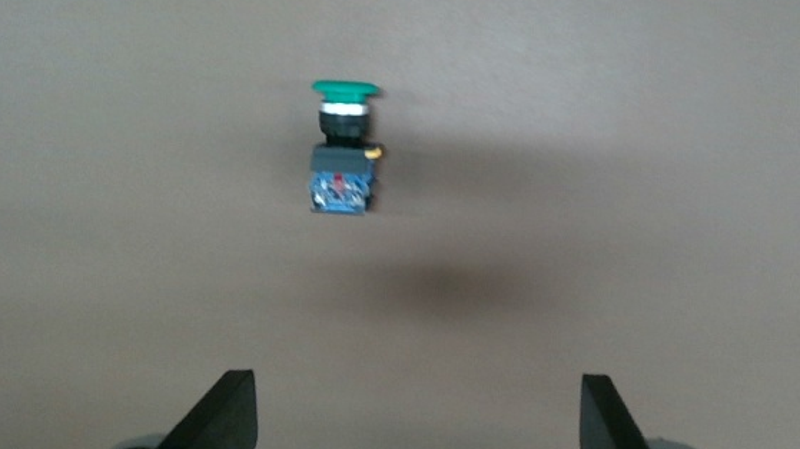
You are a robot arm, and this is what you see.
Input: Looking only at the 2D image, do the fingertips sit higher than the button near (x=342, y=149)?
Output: No.
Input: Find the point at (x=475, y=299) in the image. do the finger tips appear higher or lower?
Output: In the image, the finger tips appear lower than the point at (x=475, y=299).
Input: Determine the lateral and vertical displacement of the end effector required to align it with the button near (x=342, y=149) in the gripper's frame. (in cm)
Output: It's 6 cm left and 6 cm up in the gripper's frame.
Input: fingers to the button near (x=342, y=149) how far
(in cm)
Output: It measures 19 cm.
